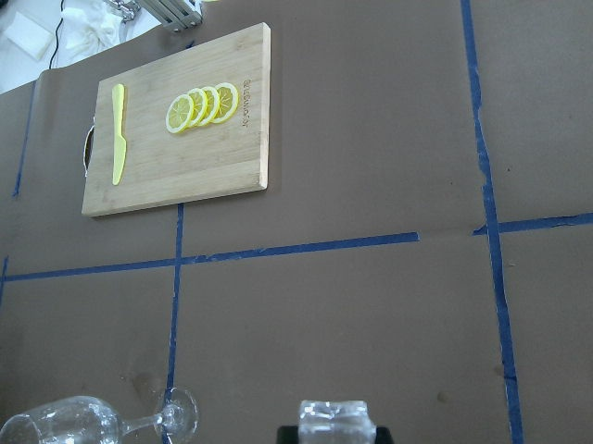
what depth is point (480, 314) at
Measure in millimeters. 407 mm
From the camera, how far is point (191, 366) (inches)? 21.2 in
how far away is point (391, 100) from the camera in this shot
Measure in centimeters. 49.9 cm
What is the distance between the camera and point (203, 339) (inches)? 21.3 in
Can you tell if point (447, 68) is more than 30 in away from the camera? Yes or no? no
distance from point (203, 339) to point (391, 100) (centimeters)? 37.1 cm
